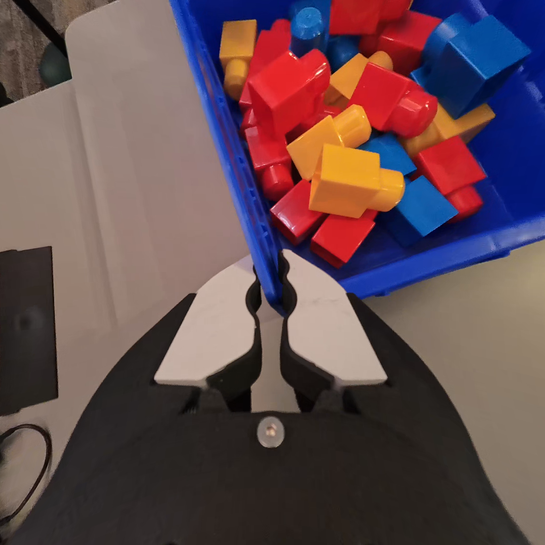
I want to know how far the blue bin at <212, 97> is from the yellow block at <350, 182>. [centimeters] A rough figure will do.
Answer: about 10 cm
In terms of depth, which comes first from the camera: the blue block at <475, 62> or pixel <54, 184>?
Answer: the blue block at <475, 62>
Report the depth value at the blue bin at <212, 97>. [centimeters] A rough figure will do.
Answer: about 14 cm
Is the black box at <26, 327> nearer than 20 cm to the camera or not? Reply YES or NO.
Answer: NO
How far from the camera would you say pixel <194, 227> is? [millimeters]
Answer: about 223 mm
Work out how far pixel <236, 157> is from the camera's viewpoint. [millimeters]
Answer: about 138 mm
